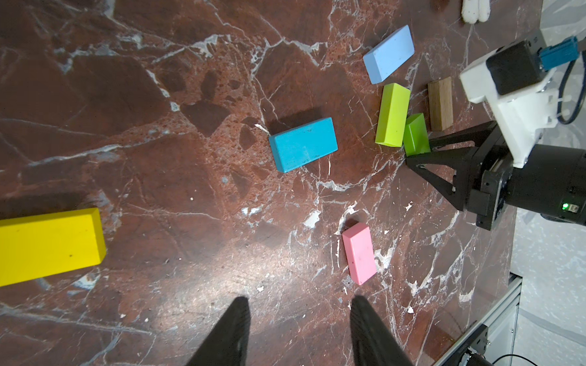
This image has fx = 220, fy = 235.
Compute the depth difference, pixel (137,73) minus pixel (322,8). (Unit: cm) -5 cm
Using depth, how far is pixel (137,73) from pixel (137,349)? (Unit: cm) 18 cm
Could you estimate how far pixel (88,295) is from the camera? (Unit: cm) 15 cm
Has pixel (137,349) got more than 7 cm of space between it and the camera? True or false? true
